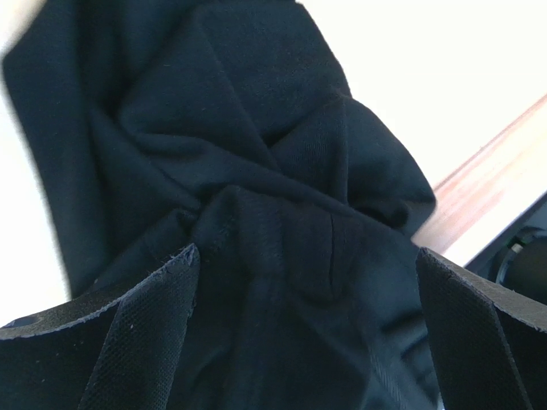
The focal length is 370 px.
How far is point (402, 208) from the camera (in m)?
0.17
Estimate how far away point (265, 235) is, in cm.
13.9
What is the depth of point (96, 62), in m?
0.13
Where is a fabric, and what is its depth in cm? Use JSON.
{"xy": [208, 146], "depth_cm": 13.7}
